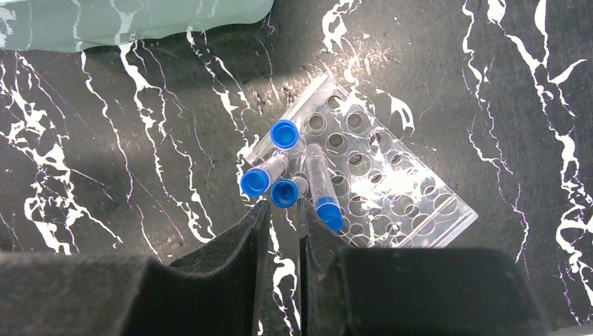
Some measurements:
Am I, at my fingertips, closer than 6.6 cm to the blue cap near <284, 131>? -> Yes.
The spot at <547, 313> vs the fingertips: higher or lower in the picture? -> Lower.
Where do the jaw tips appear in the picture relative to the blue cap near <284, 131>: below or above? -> Below.
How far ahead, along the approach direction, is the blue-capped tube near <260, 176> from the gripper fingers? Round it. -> Roughly 1 cm.
